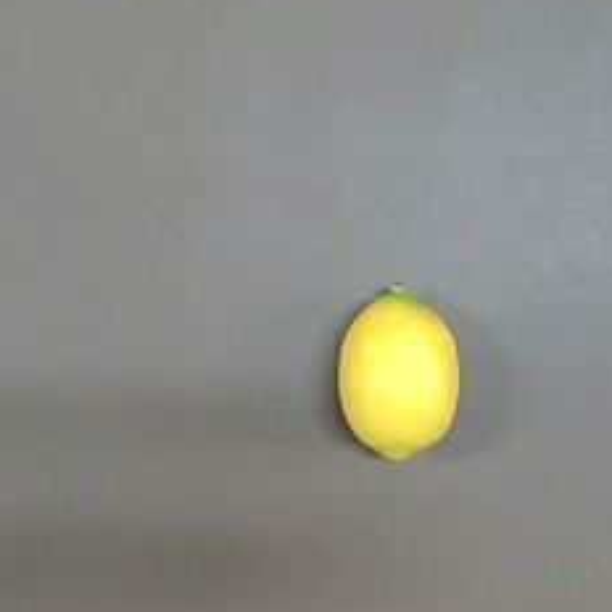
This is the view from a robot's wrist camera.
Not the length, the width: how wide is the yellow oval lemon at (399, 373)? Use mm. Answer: 77mm.
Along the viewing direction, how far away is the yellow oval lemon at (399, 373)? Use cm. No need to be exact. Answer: 52cm.
